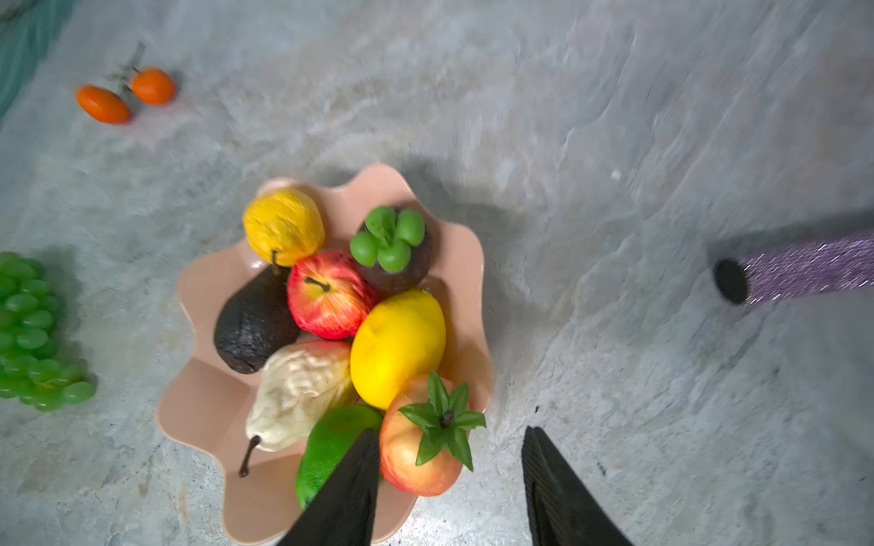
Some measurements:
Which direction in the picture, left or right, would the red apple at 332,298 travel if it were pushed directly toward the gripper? Right
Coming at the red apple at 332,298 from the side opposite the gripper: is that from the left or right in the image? Left
